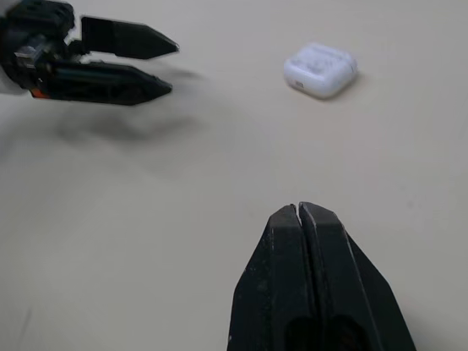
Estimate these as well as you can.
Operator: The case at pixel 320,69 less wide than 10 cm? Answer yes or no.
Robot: Yes
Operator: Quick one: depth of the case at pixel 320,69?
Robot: The camera is 25.3 cm from the case at pixel 320,69.
